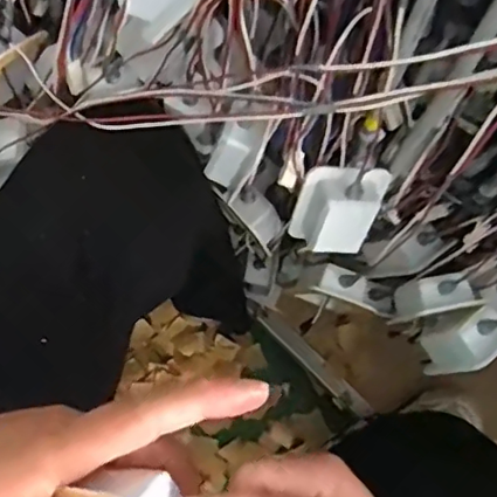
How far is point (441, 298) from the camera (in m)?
0.52
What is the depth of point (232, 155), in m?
0.46
